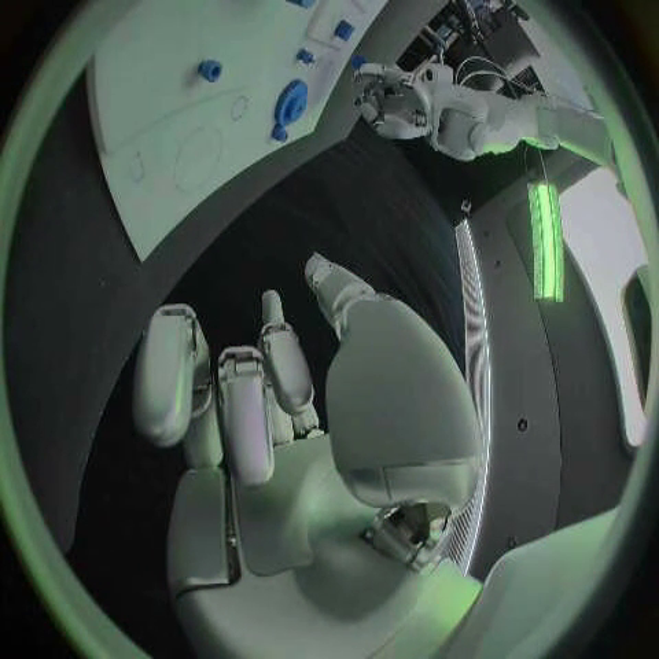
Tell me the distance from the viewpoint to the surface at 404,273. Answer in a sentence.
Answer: The surface at 404,273 appears at a camera distance of 95.8cm.
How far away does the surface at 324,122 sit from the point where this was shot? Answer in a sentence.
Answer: The distance from the camera to the surface at 324,122 is 35.1cm.
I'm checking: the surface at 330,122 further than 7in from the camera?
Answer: yes
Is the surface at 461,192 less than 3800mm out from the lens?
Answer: yes
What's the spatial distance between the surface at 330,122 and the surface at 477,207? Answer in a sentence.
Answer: Taking depth into account, the surface at 330,122 and the surface at 477,207 are 311.0cm apart.
